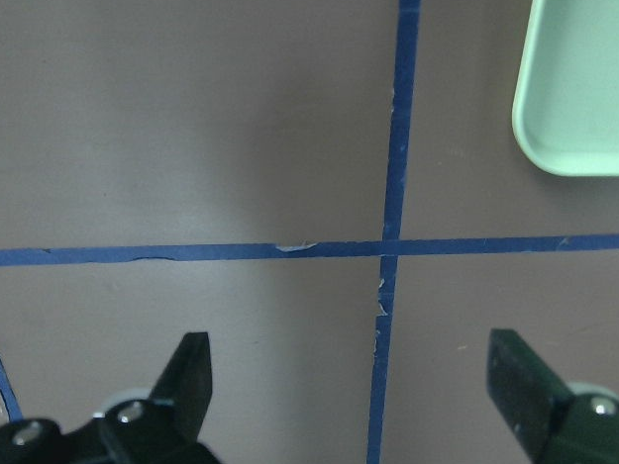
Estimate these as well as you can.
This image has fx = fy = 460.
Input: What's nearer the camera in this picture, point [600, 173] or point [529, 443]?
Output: It's point [529, 443].
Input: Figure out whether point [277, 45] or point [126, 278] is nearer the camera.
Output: The closer one is point [277, 45].
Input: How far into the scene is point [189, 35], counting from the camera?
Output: It's roughly 0.209 m from the lens.
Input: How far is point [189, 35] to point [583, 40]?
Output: It comes to 0.182 m.
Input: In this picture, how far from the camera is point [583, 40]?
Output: Roughly 0.214 m from the viewpoint.
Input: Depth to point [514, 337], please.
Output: It's about 0.134 m away.
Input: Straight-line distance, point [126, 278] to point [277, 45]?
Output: Around 0.152 m, point to point.
